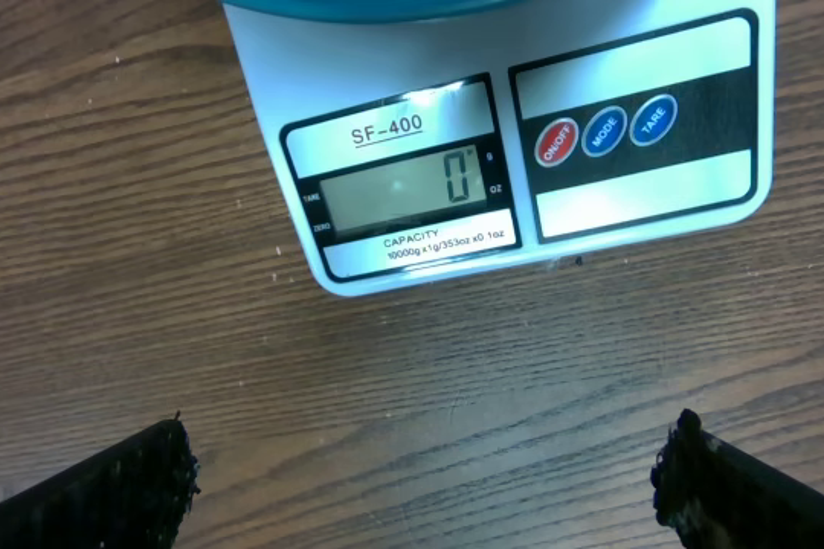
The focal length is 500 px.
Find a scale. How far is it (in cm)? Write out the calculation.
Pixel: (534, 130)
Opposite edges: (269, 150), (771, 142)
Apparent size = √((771 − 269)² + (150 − 142)²) = 502 px
Physical size ≈ 15.4 cm
Depth = focal length × physical size ÷ apparent size = 500 × 15.4 ÷ 502 = 15.3 cm
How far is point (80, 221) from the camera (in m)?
0.195
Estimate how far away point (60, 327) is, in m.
0.210
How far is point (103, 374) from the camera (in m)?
0.214
